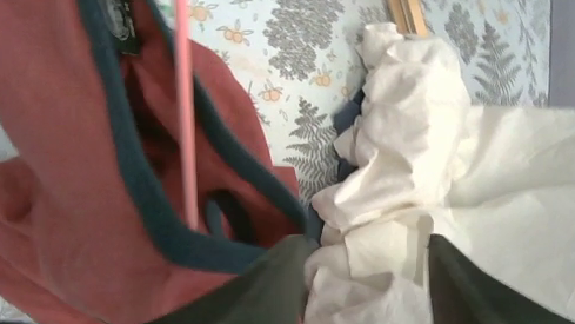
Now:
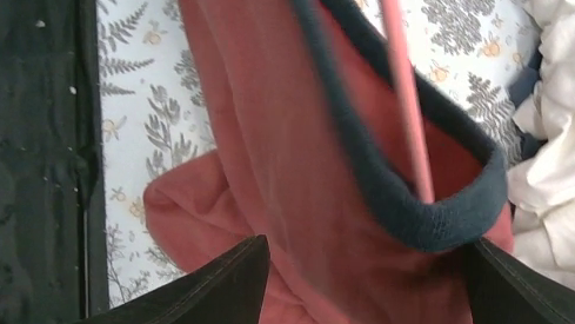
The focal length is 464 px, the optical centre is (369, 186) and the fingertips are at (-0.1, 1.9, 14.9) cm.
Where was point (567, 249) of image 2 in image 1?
[360, 262]
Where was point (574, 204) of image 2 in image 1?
[370, 225]
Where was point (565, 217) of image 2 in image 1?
[361, 235]
